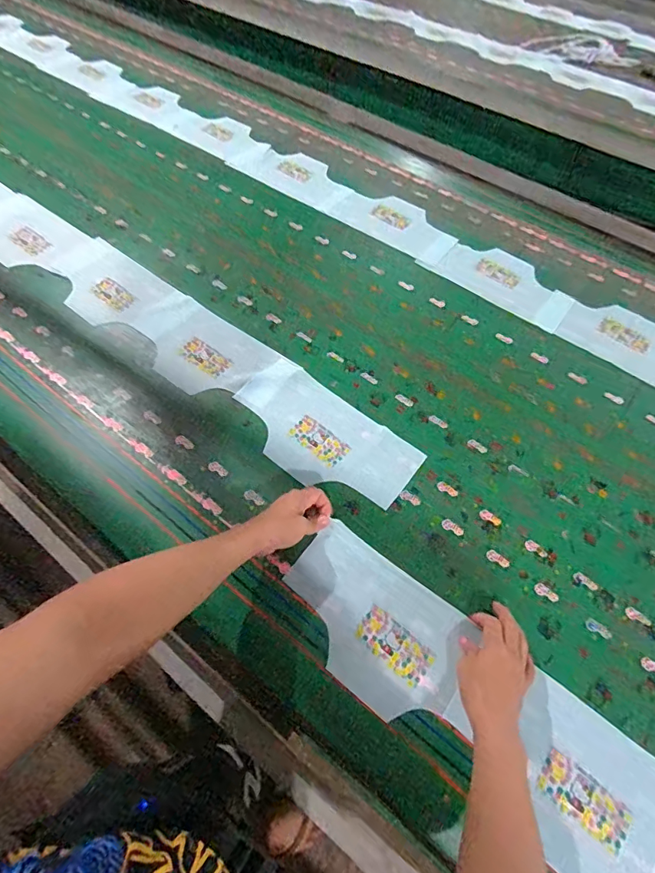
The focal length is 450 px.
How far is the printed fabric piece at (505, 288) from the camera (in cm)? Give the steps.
Endpoints: (418, 260), (553, 332)
Actual span: about 33.5 cm
Span in the image = sqrt((553 - 418)^2 + (332 - 260)^2) = 153 px
Depth = focal length * actual span / span in the image = 450 * 33.5 / 153 = 98.5 cm
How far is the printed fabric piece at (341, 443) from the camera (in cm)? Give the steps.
Endpoints: (243, 386), (400, 494)
Actual span: about 32.4 cm
Span in the image = sqrt((400 - 243)^2 + (494 - 386)^2) = 191 px
Depth = focal length * actual span / span in the image = 450 * 32.4 / 191 = 76.3 cm
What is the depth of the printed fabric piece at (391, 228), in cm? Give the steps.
Endpoints: (344, 196), (449, 251)
Actual span: about 28.1 cm
Span in the image = sqrt((449 - 344)^2 + (251 - 196)^2) = 119 px
Depth = focal length * actual span / span in the image = 450 * 28.1 / 119 = 106.3 cm
